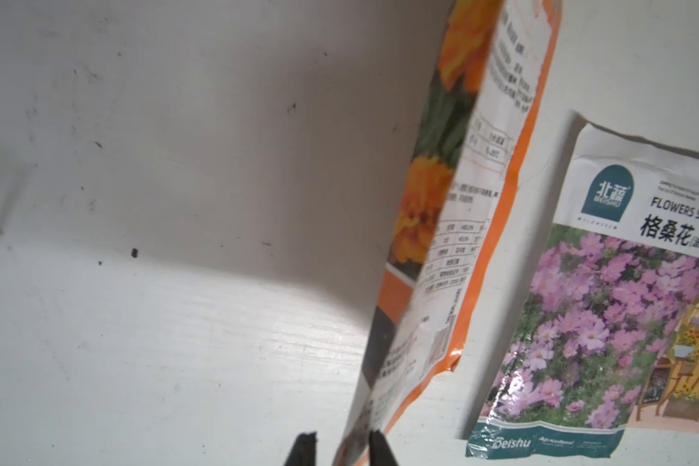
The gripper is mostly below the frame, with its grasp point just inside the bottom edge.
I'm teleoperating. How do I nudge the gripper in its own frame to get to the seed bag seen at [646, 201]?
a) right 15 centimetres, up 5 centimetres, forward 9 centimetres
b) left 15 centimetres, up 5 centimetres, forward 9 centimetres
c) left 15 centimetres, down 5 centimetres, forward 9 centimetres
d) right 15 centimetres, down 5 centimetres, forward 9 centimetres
a)
